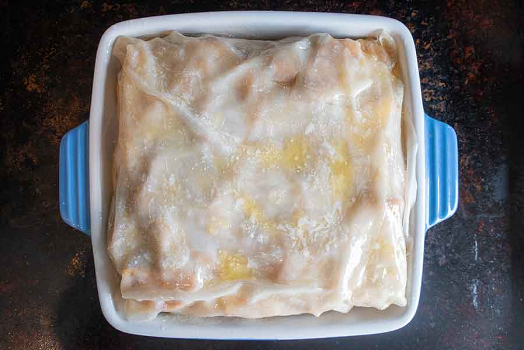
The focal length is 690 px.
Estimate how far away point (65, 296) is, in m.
0.62
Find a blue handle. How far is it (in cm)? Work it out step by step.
Position in the image: (440, 171)
Edges: (440, 121), (441, 220)
Size in the image = √((441 − 440)² + (220 − 121)²) = 99 px
Physical size ≈ 7.3 cm
Distance from the camera = focal length × physical size ÷ size in the image = 690 × 7.3 ÷ 99 = 50.9 cm
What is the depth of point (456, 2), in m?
0.61
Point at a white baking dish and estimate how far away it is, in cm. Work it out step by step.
Position in the image: (252, 26)
Edges: (60, 163), (456, 181)
Size in the image = √((456 − 60)² + (181 − 163)²) = 396 px
Physical size ≈ 28.5 cm
Distance from the camera = focal length × physical size ÷ size in the image = 690 × 28.5 ÷ 396 = 49.7 cm
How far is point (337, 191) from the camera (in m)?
0.47
